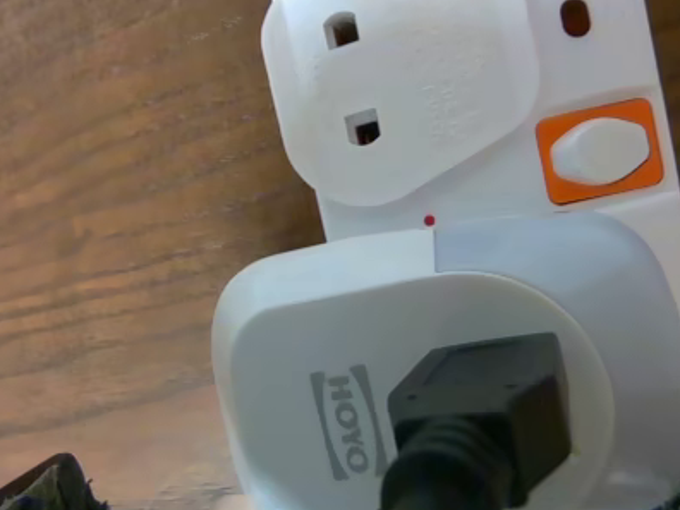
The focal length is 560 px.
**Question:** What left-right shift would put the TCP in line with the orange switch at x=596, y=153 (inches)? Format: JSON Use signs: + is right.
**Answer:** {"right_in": 1.8}

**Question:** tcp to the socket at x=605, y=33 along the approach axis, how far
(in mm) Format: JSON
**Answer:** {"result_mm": 35}

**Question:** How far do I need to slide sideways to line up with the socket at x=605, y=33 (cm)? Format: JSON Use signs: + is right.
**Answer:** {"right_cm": 4.7}

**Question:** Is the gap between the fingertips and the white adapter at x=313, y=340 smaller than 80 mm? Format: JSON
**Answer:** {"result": true}

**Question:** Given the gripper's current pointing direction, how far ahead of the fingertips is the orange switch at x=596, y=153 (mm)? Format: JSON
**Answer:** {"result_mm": 28}

